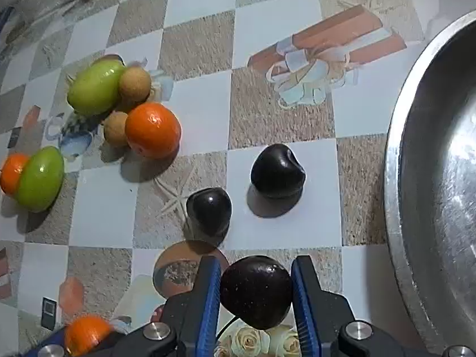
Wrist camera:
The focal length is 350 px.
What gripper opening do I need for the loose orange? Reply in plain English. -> I'd estimate 3.7 cm.
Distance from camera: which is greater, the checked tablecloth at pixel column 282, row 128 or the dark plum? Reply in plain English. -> The checked tablecloth.
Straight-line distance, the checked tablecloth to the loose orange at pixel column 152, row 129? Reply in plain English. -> Roughly 8.0 cm.
